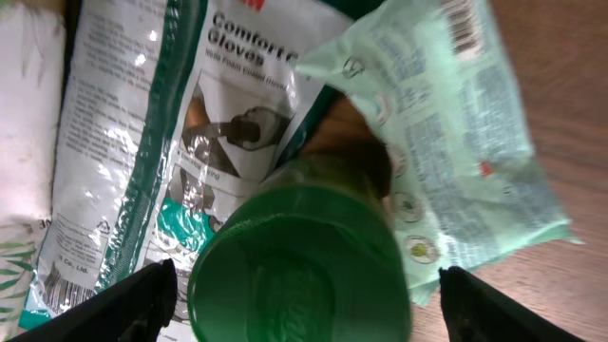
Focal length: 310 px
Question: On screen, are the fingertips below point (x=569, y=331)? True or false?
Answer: False.

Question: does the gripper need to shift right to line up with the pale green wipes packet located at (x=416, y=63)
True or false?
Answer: True.

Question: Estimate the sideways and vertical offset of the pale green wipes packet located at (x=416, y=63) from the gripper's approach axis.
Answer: 40 millimeters right and 60 millimeters up.

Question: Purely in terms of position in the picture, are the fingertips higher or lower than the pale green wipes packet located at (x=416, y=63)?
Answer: Lower.

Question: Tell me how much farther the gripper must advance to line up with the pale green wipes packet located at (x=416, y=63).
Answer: 42 millimeters.

